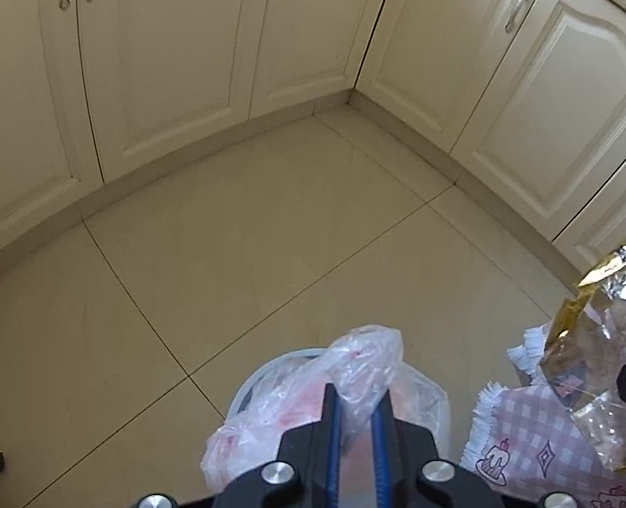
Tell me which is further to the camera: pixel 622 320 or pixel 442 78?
pixel 442 78

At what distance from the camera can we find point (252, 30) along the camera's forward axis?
82.5 centimetres

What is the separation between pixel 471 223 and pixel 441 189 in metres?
0.146

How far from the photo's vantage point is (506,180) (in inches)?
41.21

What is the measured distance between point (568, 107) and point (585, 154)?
13.0cm

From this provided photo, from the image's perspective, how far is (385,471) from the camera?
7.5 centimetres

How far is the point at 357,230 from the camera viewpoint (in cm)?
100.6

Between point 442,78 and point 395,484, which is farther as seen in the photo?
point 442,78

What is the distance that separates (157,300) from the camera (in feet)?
2.586

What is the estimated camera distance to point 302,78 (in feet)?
3.591

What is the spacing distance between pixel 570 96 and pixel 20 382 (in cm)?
140.6

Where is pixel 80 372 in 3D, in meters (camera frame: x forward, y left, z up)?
(0.663, 0.470, -0.218)

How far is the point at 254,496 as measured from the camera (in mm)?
66

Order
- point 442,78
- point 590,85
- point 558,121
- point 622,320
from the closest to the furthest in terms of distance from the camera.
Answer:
point 622,320 → point 590,85 → point 558,121 → point 442,78

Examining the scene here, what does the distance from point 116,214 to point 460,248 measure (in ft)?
2.977

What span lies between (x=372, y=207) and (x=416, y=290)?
0.270m

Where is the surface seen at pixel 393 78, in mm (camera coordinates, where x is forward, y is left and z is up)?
(1170, -243, 570)

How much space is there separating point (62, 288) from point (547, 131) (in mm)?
1240

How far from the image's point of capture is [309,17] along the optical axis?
0.907 m

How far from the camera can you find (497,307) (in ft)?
3.086

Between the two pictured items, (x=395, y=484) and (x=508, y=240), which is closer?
(x=395, y=484)

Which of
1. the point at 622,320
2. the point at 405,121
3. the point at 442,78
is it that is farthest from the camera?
the point at 405,121

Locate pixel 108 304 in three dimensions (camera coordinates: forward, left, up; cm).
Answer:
(76.1, 43.8, -9.6)
